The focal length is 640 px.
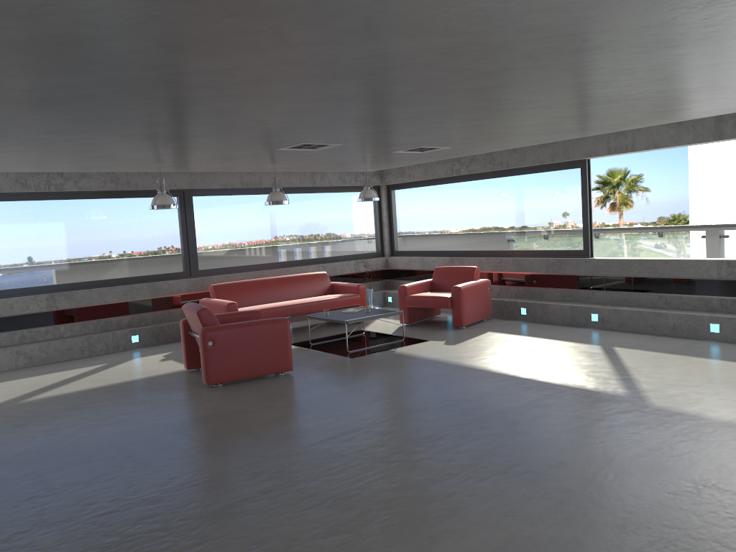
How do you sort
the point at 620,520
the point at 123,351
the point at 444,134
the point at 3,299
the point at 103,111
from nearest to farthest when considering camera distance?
the point at 620,520 < the point at 103,111 < the point at 444,134 < the point at 3,299 < the point at 123,351

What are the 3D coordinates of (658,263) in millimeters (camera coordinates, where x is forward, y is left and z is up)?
(8752, -3982, 173)

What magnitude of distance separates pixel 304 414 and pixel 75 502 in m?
2.14

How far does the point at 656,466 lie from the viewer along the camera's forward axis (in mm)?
4214

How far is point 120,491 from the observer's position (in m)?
4.34

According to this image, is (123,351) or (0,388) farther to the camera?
(123,351)

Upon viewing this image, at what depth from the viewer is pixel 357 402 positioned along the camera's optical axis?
6153mm

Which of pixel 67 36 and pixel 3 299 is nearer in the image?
pixel 67 36

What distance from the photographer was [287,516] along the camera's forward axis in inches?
150

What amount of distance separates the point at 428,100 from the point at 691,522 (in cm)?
336

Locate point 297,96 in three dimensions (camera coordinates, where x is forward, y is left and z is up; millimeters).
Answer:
(4525, 503, 1273)

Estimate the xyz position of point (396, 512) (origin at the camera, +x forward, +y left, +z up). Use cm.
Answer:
(379, -17, -140)

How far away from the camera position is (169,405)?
6.48m

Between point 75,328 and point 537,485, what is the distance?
7.85 meters

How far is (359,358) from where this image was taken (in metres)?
8.13

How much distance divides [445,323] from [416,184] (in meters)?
3.43

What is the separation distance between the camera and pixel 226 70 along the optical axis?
367 cm

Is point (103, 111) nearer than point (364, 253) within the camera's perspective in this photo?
Yes

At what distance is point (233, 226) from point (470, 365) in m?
5.67

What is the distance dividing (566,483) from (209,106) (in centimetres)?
357

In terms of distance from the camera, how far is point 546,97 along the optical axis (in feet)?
17.0

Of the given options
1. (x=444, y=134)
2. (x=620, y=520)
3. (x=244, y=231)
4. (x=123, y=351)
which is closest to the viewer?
(x=620, y=520)

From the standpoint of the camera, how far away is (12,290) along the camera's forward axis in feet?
30.1
